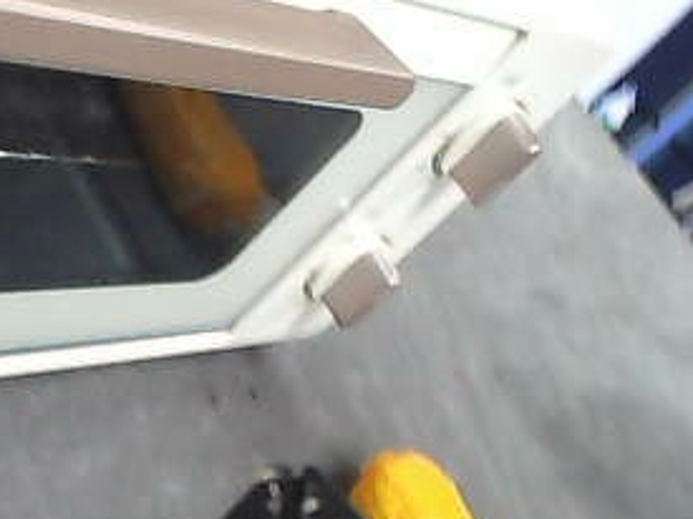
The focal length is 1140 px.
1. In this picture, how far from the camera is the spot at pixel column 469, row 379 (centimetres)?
The camera is 60.3cm from the spot at pixel column 469, row 379.
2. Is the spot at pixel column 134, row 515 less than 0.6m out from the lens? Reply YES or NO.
YES.
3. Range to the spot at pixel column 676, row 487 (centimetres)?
Its depth is about 67.9cm.
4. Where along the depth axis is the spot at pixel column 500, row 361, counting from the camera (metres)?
Maybe 0.636m.
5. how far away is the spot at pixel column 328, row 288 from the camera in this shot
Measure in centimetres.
43.5cm from the camera.
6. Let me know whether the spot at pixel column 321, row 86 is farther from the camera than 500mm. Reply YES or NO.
NO.
